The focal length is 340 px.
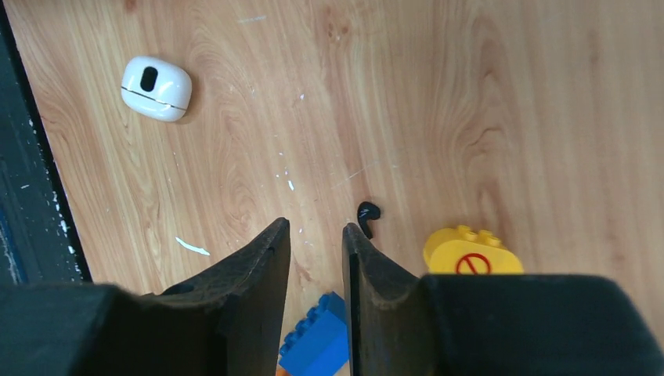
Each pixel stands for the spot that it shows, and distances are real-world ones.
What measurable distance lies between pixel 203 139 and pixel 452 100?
0.199 metres

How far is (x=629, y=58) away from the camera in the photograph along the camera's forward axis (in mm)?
227

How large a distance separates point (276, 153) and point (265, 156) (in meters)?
0.010

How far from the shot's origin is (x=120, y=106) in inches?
11.25

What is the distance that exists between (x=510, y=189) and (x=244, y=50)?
23.0cm

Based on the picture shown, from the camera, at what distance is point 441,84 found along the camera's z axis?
246 millimetres

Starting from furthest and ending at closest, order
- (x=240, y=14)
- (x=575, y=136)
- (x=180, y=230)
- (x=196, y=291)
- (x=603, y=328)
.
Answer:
(x=180, y=230), (x=240, y=14), (x=575, y=136), (x=196, y=291), (x=603, y=328)

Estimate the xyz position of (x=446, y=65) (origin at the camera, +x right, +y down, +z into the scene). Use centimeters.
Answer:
(8.6, -8.8, 24.4)

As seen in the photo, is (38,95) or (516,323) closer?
(516,323)

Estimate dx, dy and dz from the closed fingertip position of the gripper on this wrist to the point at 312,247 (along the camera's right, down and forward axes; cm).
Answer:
(-0.8, 3.3, 13.1)

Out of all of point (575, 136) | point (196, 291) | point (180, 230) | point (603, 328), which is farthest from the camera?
point (180, 230)

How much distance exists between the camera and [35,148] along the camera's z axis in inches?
11.94

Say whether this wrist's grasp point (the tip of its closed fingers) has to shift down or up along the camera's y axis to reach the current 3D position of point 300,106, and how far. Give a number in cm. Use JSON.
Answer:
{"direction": "up", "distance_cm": 8.1}

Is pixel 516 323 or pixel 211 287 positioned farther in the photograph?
pixel 211 287

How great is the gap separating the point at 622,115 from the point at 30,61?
1.557ft

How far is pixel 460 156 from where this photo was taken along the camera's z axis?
25.2cm

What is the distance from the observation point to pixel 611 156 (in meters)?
0.237

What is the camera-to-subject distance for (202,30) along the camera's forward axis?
0.873 ft

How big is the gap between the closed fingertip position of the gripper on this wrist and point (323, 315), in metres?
0.132

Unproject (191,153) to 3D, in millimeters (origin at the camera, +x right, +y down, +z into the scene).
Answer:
(-116, -28, 283)

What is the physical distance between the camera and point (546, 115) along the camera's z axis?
239 mm

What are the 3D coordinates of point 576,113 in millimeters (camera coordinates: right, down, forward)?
(176, -52, 236)

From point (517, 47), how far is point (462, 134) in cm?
7.0

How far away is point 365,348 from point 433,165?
8.19 inches

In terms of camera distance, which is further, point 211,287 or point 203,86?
point 203,86

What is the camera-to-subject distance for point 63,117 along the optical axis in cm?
29.5

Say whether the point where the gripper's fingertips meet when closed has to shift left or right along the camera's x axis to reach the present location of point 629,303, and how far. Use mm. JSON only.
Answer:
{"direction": "right", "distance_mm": 36}
